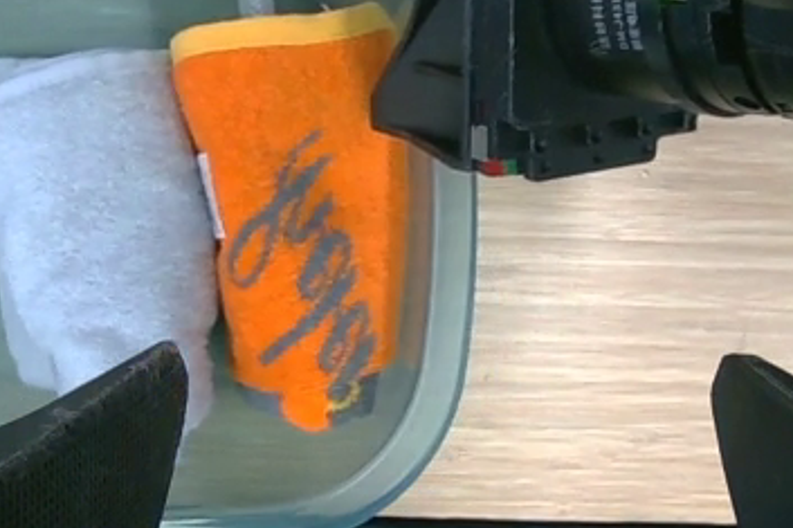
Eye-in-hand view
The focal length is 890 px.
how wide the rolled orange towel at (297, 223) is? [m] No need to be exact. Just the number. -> 0.07
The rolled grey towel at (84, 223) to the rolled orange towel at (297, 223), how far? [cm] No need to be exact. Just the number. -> 7
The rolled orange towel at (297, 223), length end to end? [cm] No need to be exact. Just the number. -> 14
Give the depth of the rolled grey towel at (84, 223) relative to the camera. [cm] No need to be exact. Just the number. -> 30
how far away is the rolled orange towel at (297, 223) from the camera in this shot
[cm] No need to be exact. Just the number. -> 30
